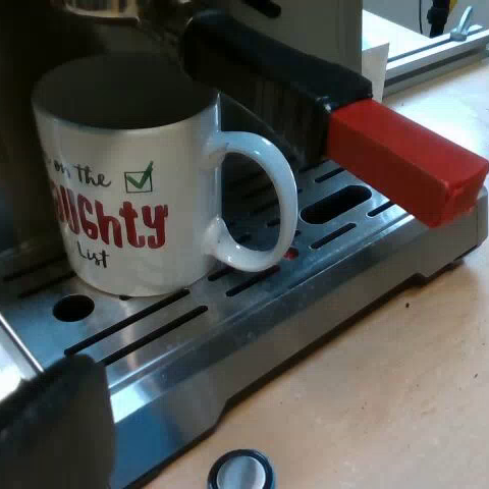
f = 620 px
**What's the white mug's width?**
Around 4.0 inches.

